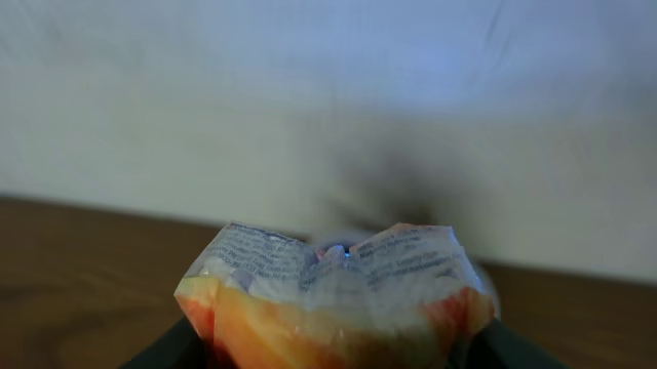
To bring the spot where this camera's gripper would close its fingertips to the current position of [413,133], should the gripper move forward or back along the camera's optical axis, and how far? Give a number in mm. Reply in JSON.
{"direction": "forward", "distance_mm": 75}

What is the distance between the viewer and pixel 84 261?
25.3cm

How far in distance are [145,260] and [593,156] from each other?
0.294m

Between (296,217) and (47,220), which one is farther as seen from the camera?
(47,220)

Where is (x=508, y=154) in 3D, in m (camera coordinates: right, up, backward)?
(0.094, 0.015, -0.170)

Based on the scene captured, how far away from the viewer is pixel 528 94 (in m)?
0.145

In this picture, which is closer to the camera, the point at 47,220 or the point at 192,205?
the point at 192,205

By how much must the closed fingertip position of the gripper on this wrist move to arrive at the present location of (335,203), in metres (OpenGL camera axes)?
(0.006, 0.022, -0.120)

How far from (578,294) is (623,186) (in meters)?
0.102

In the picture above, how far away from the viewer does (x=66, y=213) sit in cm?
28.2

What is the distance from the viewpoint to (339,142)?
0.181 meters

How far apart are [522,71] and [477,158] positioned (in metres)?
0.050

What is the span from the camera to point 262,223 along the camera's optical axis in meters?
0.240

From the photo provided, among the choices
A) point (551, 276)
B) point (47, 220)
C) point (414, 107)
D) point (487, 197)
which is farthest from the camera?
point (47, 220)

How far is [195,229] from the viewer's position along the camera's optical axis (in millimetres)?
267

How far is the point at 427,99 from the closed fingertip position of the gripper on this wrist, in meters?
0.106

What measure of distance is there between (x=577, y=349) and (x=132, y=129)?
0.310 metres

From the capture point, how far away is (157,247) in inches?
10.22

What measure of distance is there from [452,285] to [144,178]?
22.4cm

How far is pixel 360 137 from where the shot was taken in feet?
0.580

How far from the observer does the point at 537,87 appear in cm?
14.2

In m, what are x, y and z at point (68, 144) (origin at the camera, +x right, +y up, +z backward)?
(-0.170, 0.026, -0.218)

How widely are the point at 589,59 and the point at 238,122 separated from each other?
161mm

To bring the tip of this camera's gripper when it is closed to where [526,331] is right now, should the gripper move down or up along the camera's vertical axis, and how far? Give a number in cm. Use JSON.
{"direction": "down", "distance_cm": 6.3}

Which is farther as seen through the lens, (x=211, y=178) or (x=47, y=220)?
(x=47, y=220)

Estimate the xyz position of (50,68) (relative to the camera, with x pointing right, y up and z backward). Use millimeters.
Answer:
(-147, 61, -176)

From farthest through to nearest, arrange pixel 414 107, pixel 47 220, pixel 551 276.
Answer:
1. pixel 47 220
2. pixel 551 276
3. pixel 414 107
